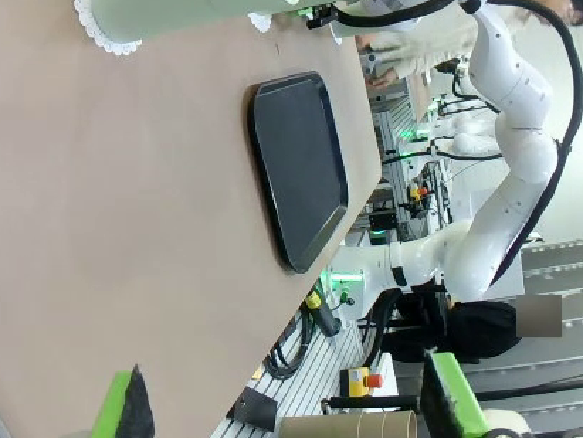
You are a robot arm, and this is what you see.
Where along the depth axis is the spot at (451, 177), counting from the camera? approx. 3.58 metres
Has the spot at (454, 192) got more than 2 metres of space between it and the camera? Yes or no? yes
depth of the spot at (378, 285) approx. 1.24 metres
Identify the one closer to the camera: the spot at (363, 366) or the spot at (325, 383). the spot at (325, 383)
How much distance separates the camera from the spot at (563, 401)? approx. 3.54 metres
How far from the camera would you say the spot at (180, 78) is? approx. 0.50 metres
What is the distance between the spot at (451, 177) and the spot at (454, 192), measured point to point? approx. 0.15 metres
